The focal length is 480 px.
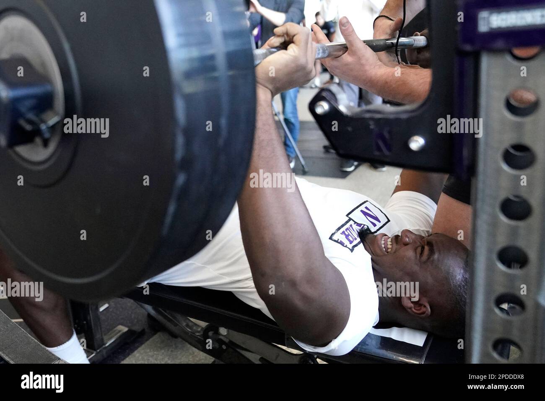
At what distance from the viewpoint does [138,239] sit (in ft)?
1.58

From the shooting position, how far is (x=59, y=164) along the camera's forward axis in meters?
0.53

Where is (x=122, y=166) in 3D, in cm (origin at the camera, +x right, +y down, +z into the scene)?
(-15, -3, 49)

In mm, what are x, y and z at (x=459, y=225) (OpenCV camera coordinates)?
(450, 60, 1163)

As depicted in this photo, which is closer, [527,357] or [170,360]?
[527,357]

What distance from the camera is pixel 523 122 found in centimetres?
42

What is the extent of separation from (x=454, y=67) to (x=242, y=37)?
22 centimetres

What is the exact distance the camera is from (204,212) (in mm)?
505

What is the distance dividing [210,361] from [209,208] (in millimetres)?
1105

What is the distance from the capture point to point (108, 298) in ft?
1.75

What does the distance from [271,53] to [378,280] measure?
58cm

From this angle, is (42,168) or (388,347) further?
(388,347)

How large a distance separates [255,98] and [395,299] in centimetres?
67

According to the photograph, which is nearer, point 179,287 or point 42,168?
point 42,168

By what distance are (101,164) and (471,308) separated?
0.41 metres

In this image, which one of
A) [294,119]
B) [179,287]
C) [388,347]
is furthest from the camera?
[294,119]

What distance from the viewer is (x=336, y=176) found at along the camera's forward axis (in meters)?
2.82

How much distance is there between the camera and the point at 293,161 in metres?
3.03

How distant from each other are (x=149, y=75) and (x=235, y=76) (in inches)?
3.8

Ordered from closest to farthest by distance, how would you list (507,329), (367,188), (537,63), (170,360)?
(537,63), (507,329), (170,360), (367,188)

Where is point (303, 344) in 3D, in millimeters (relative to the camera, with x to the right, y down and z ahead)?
(62, 285, 955)

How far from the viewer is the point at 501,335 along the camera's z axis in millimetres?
484

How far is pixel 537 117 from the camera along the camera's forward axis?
41 centimetres
